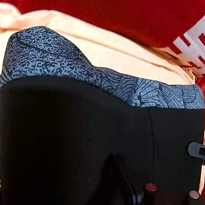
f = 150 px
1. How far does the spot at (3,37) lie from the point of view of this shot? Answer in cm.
Approximately 20.0 cm.
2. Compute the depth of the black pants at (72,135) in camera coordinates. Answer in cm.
Roughly 8.3 cm.
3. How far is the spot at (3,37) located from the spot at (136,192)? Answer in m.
Somewhere around 0.268 m.
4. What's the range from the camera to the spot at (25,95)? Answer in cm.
It's 7.4 cm away.
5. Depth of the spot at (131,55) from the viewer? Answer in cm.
The depth is 32.4 cm.
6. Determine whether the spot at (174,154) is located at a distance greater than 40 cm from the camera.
Nope
